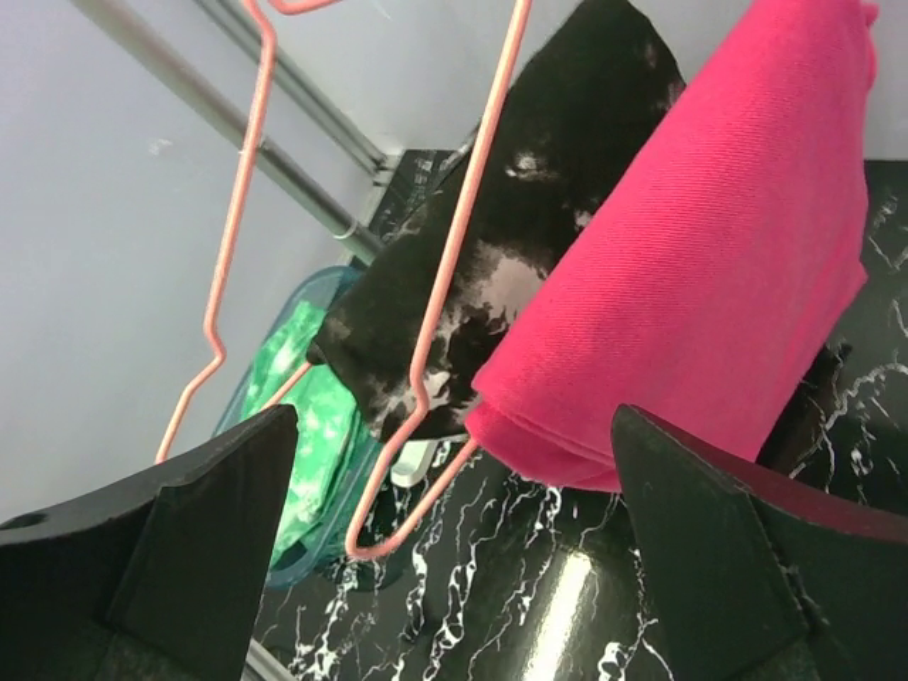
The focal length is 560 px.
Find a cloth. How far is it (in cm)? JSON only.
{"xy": [691, 305], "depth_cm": 23.9}
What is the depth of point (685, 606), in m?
0.102
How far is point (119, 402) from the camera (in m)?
0.711
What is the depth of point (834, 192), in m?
0.285
